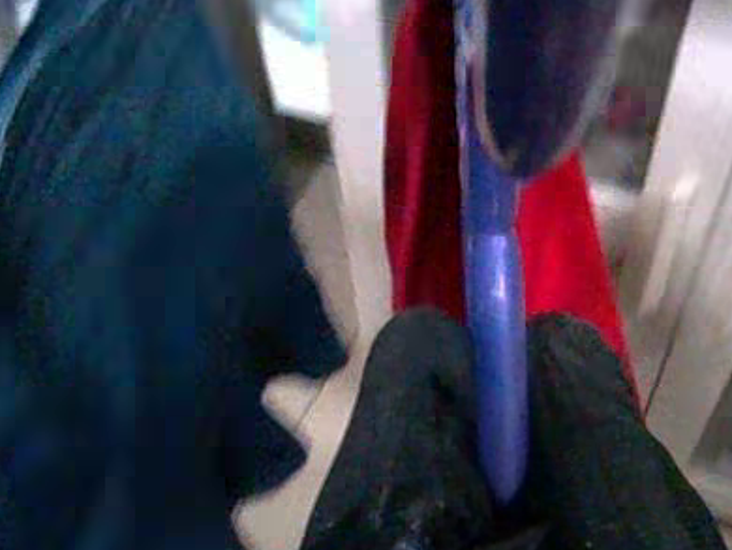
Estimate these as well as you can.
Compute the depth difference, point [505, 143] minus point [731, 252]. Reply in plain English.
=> Approximately -51.5 cm.
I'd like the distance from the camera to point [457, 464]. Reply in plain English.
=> Around 6.7 cm.
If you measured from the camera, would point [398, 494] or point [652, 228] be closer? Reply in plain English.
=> Point [398, 494] is closest.
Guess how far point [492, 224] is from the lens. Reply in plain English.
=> It's about 7.3 cm away.
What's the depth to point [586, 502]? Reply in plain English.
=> Looks like 6.4 cm.
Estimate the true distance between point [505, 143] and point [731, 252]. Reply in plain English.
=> Approximately 58.5 cm.
